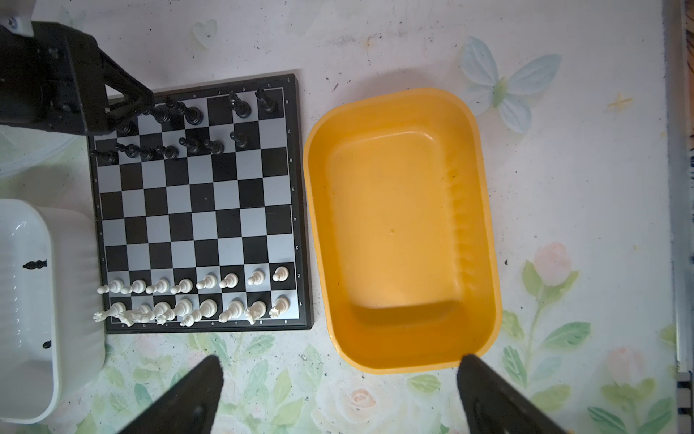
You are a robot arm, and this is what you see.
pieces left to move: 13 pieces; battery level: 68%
I'm wondering how far the spot at (x=63, y=38) is from the yellow tray at (x=398, y=225). Report lengths in inches. Number only. 12.0
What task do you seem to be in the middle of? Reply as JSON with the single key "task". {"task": "setting up or clearing away chess pieces"}
Give me the range from the camera to the spot at (x=421, y=316). Report lengths in inches. Number only. 11.5
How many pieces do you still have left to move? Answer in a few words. 13 pieces
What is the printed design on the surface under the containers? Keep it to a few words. flowers, leaves and a butterfly
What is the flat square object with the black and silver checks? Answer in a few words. a chessboard
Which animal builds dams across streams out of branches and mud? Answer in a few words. the beaver
How much distance separates the camera from the yellow tray at (x=398, y=225) in inches? Number only. 11.4
